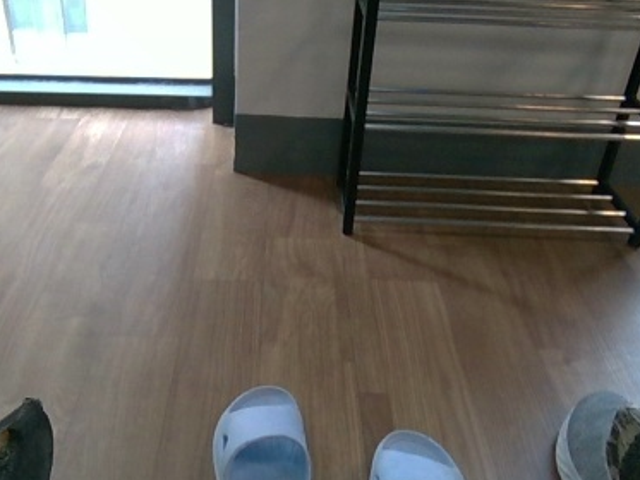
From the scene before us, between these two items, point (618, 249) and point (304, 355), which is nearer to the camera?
point (304, 355)

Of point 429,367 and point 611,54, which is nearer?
point 429,367

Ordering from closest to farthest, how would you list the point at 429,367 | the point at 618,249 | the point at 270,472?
1. the point at 270,472
2. the point at 429,367
3. the point at 618,249

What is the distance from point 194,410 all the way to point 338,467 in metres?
0.177

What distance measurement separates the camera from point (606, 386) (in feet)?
2.784

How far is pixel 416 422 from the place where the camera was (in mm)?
778

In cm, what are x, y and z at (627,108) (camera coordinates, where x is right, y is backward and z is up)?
(55.8, -131.2, 23.8)

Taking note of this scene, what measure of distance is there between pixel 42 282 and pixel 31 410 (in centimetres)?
96.0

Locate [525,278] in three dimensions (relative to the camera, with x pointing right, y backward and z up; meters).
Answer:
(0.304, -1.046, -0.059)

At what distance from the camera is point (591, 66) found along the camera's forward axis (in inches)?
50.75

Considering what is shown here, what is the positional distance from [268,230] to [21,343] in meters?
0.442

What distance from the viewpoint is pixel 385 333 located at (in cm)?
91.0

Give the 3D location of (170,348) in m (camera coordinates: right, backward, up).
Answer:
(-0.191, -0.859, -0.139)

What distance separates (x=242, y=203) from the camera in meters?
1.225

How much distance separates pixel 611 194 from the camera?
4.283ft

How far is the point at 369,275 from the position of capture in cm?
103.3

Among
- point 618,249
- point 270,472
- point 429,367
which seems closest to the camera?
point 270,472

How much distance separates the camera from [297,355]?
86.1 cm

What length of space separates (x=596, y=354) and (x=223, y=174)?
74.5cm

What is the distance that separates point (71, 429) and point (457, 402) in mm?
445

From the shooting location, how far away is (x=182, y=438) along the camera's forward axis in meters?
0.735

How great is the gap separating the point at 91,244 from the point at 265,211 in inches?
11.89
